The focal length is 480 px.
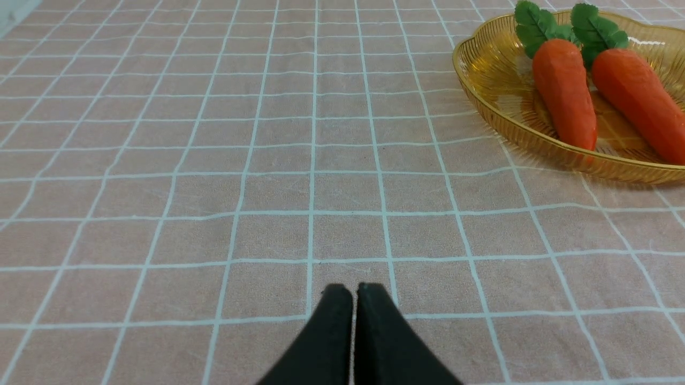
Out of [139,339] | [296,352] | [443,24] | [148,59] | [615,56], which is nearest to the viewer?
[296,352]

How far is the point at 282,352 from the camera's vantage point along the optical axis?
9.48 inches

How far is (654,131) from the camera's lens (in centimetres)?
36.6

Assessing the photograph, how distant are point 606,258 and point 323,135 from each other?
215 millimetres

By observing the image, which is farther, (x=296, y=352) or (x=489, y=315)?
(x=489, y=315)

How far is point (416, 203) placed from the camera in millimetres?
326

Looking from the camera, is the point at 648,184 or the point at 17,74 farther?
the point at 17,74

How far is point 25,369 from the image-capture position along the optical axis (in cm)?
23.0

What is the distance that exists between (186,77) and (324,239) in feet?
0.789

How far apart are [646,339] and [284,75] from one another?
0.349 m

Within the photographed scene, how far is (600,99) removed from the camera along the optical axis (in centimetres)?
43.1

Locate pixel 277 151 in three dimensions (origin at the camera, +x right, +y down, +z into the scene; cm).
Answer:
(-5.1, -3.6, 36.5)

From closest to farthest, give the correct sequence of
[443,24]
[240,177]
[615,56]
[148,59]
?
[240,177], [615,56], [148,59], [443,24]

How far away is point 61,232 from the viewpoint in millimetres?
296

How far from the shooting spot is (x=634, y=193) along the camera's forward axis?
33.9 centimetres

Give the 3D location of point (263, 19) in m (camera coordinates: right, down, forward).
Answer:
(-0.092, -0.203, 0.549)

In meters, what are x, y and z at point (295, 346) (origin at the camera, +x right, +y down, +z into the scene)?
(-0.009, 0.026, 0.086)

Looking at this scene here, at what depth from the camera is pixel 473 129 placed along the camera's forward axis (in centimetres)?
39.2

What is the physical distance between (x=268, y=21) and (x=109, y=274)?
36.9cm

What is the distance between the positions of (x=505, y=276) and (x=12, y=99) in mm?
414

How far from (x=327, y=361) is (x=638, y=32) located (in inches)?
19.88

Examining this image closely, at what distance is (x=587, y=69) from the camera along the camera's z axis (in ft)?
1.469
